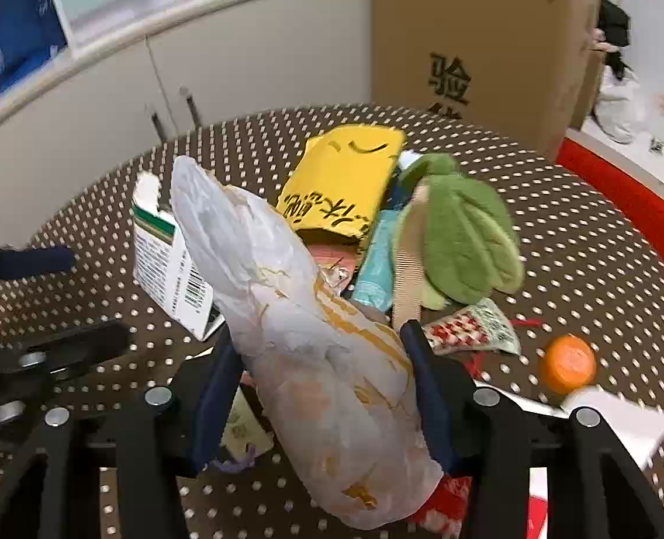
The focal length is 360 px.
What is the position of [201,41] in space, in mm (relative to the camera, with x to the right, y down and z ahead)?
(-227, -391, 503)

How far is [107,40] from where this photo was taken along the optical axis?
0.41 metres

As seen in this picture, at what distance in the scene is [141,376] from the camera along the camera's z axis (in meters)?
0.17

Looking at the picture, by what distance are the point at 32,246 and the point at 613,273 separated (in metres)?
0.46

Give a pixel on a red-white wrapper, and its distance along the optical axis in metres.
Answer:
(474,326), 0.167 metres

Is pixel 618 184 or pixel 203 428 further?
pixel 618 184

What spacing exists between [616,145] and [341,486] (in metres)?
1.15

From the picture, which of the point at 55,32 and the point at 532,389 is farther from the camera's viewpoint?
the point at 55,32

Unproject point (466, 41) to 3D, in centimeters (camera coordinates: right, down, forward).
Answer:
(26.4, -43.3, 55.9)

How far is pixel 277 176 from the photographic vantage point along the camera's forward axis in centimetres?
26.0

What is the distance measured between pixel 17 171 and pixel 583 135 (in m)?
1.33

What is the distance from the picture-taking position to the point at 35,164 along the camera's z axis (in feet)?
1.39

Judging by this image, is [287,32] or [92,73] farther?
[287,32]

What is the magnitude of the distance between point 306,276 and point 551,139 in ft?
2.50

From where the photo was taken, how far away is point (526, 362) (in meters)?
0.16

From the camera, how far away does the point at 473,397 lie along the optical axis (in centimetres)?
7.7

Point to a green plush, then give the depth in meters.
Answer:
(460, 233), 0.153 meters

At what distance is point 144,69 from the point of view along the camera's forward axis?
467 mm

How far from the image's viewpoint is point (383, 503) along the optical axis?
0.09m
